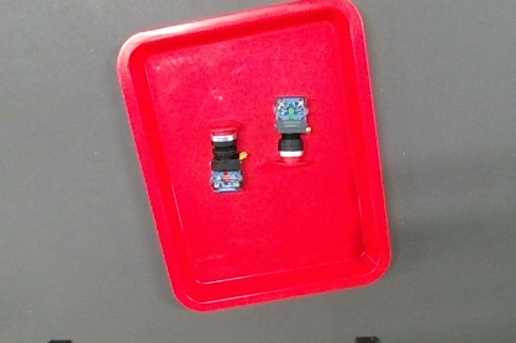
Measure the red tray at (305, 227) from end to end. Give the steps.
True size ≈ 33.5 cm
Endpoints: (233, 14), (290, 296)
Size in pixels = √((290 − 233)² + (296 − 14)²) = 288 px
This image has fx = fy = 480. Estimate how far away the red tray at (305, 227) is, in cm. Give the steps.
Depth = focal length × true size / size in pixels = 480 × 33.5 / 288 = 55.8 cm
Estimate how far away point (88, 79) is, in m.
0.544
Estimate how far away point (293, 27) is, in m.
0.526
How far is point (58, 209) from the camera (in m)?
0.584
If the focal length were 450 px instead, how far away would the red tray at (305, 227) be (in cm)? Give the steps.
Depth = focal length × true size / size in pixels = 450 × 33.5 / 288 = 52.3 cm
